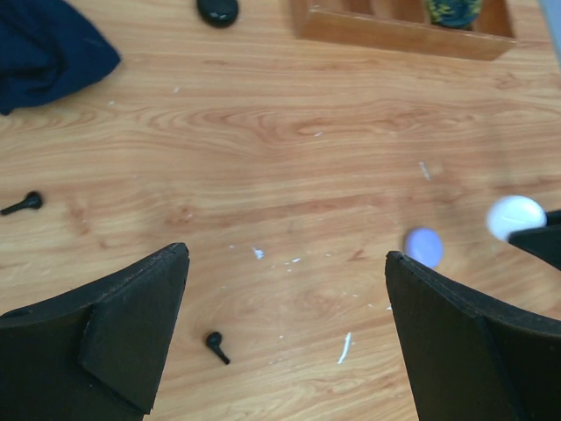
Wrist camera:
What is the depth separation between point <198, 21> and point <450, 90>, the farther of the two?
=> approximately 0.118 m
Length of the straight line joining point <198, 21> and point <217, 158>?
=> approximately 0.163 m
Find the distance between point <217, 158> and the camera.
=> approximately 0.358 m
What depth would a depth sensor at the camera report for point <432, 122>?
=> approximately 0.474 m
